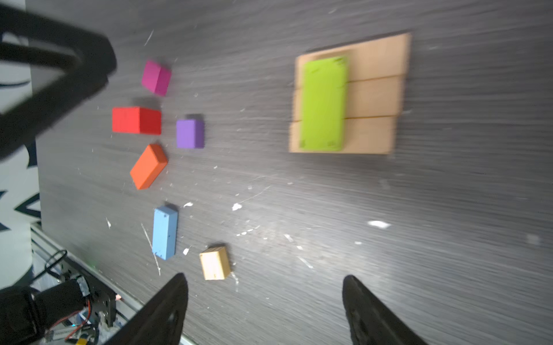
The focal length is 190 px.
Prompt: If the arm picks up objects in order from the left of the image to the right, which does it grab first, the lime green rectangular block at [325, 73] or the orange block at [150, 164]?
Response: The orange block

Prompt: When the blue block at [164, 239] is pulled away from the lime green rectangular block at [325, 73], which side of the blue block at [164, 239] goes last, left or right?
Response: Right

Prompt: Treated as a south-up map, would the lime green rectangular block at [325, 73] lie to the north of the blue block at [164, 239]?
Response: No

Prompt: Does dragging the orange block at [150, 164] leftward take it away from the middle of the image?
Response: Yes

